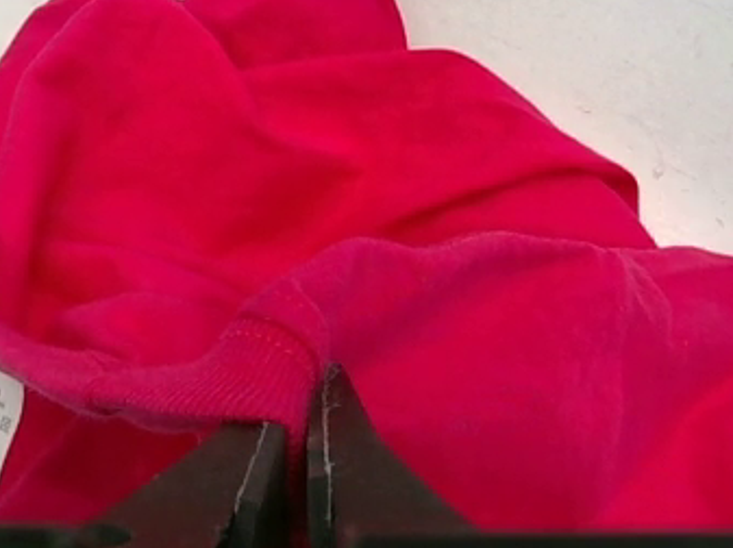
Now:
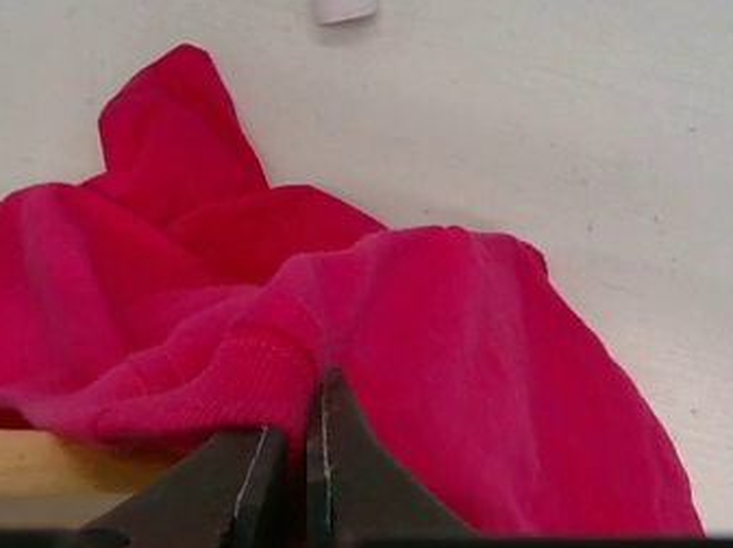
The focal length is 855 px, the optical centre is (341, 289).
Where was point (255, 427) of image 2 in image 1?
on the gripper
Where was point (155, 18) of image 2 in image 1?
out of view
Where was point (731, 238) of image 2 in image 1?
out of view
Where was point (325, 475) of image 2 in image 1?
on the gripper
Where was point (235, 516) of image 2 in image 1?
on the gripper
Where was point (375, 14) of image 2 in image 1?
out of view
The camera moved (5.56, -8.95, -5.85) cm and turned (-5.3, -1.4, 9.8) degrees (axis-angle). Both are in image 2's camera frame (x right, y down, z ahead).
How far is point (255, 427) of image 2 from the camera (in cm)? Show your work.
Same point in image 1: it moves with the camera, so can't triangulate
Estimated depth ≈ 11.2 cm
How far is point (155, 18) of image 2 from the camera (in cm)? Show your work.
Same point in image 1: out of view, so can't triangulate
Estimated depth ≈ 44.5 cm
